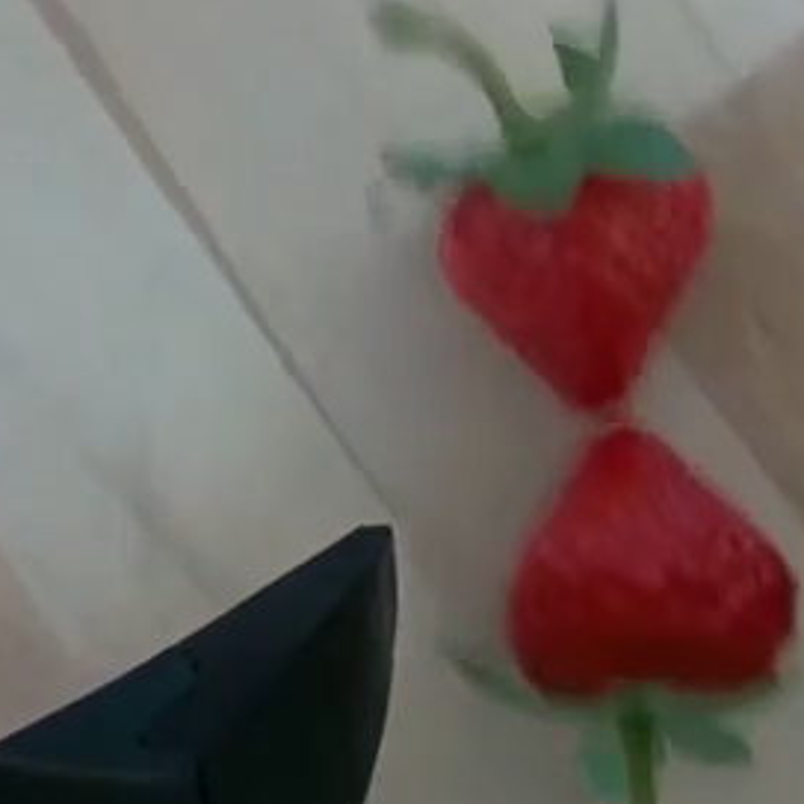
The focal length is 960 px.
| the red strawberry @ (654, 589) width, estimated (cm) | 2.8 |
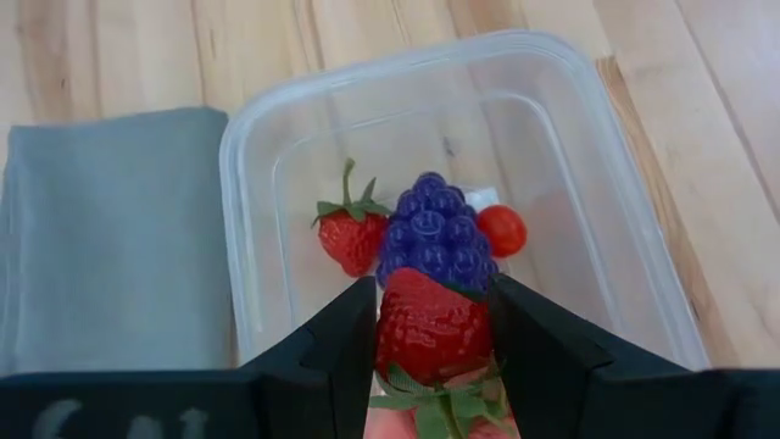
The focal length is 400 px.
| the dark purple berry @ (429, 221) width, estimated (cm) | 1.3 |
